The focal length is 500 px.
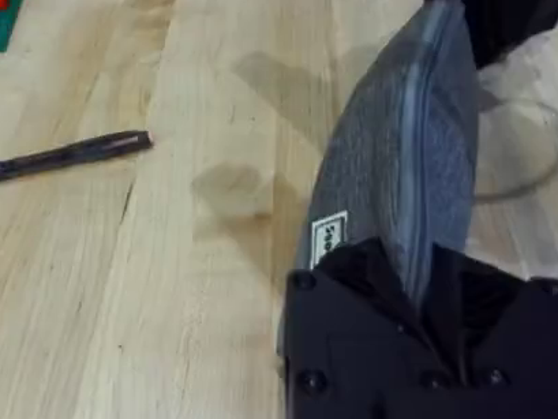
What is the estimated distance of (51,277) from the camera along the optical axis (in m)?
0.276

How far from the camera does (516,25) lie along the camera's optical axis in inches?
11.12

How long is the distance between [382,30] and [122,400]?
1.083ft

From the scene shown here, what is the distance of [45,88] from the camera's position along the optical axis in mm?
373

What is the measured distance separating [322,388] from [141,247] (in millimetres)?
205

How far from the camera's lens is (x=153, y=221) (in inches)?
11.67

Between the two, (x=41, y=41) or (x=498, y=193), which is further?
(x=41, y=41)

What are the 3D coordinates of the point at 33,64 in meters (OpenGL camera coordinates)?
(-0.193, 0.114, -0.391)

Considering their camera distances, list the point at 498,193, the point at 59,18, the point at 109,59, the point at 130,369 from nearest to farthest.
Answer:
the point at 130,369
the point at 498,193
the point at 109,59
the point at 59,18

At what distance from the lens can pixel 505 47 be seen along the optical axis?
299 millimetres

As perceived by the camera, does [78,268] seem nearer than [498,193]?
Yes

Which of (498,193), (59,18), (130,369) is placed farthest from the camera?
(59,18)

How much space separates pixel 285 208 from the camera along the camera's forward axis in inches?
11.81

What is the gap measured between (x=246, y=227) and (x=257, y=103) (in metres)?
0.108

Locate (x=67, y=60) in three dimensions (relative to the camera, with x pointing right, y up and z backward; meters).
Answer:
(-0.167, 0.118, -0.393)

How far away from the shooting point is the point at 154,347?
250 mm

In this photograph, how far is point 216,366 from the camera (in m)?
0.243

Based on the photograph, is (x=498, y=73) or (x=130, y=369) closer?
(x=130, y=369)

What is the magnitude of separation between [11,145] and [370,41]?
0.906ft

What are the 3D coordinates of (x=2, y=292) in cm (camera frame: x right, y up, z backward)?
(-15.2, -4.6, -27.1)

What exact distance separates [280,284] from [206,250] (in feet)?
0.157

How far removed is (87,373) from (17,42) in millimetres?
299

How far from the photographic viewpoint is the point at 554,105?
0.346 meters
